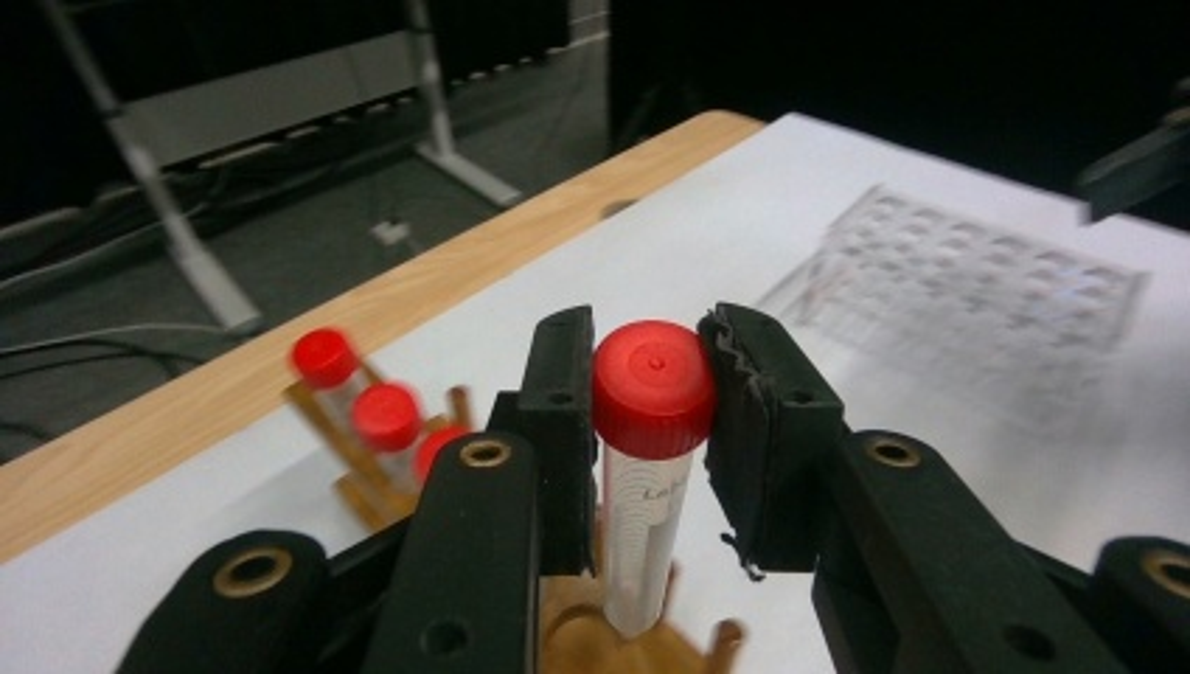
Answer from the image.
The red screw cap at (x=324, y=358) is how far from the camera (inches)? 8.1 inches
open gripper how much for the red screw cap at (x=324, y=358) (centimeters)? 1.9 centimeters
